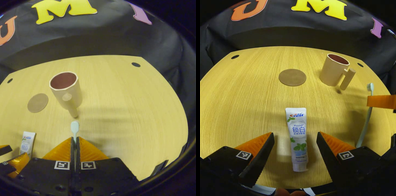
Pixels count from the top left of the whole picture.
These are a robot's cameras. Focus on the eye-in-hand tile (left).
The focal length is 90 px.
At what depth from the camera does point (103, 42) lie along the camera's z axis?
1.487ft

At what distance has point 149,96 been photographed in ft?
1.069

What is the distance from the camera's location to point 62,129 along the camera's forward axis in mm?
226

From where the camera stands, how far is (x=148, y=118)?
0.852 feet

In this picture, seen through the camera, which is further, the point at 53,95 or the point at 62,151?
the point at 53,95

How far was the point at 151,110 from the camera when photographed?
283 millimetres

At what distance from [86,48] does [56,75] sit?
1.247ft

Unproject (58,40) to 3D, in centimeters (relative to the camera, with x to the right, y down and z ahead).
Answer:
(-19.7, -39.6, 39.6)

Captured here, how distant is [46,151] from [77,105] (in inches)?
7.34

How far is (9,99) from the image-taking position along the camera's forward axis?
293 millimetres

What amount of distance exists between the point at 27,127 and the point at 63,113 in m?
0.143

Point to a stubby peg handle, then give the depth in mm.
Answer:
(70, 105), 192 mm

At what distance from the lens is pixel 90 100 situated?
302 mm

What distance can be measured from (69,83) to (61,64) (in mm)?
301

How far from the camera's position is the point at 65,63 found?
1.593 ft

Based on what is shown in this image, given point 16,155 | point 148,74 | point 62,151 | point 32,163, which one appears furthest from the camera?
point 148,74

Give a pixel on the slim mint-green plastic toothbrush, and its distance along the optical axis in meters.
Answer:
(74, 129), 0.134 meters

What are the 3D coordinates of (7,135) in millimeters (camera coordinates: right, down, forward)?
(-329, 156, 173)
